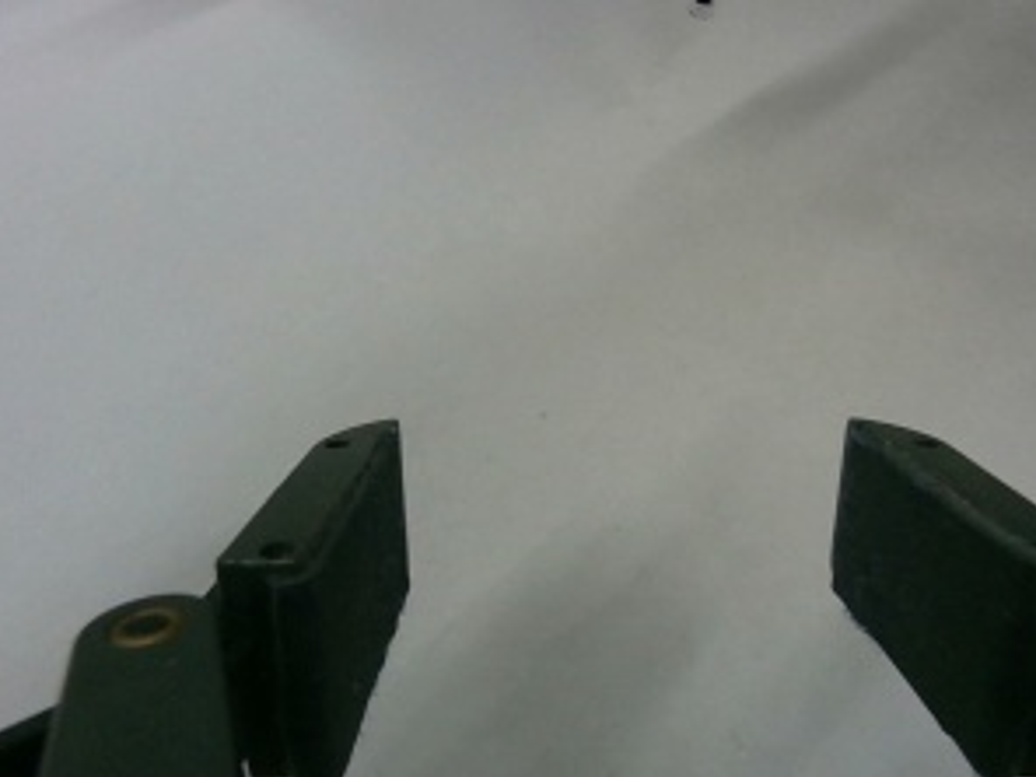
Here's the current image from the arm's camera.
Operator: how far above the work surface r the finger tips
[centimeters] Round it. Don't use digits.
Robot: three centimetres
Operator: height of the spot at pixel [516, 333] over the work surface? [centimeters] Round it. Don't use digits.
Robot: zero centimetres
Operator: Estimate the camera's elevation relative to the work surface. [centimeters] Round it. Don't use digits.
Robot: thirteen centimetres
